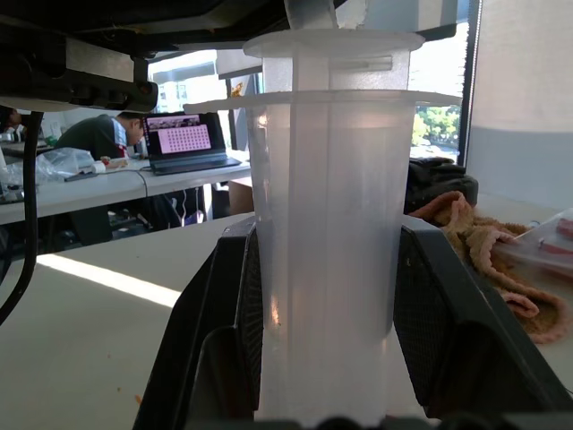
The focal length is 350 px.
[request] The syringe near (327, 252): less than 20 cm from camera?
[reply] yes
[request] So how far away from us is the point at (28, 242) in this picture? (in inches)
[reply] I'd say 7.7 in.
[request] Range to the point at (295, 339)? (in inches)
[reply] Depth: 3.5 in.
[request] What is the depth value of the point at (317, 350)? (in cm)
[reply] The depth is 8.9 cm.
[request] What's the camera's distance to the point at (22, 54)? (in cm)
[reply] Depth: 7.8 cm.
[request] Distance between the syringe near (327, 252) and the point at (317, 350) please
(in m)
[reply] Estimated: 0.028 m.
